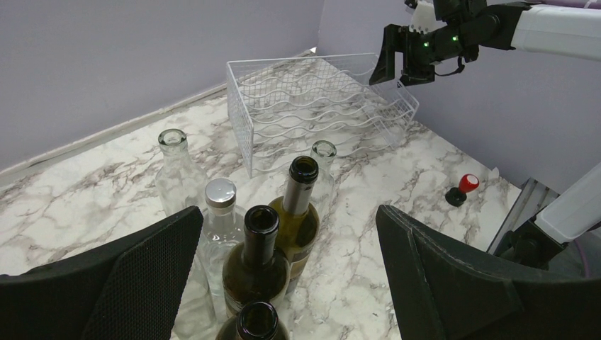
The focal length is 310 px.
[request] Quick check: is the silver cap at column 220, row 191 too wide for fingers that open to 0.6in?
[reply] yes
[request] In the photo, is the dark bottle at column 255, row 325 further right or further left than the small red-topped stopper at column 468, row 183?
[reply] left
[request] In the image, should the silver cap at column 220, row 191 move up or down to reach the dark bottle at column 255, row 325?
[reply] down
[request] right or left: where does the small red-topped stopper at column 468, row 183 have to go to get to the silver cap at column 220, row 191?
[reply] left
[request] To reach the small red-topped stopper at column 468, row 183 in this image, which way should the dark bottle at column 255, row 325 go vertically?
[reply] up
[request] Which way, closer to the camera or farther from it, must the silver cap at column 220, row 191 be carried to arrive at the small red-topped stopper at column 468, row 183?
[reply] farther
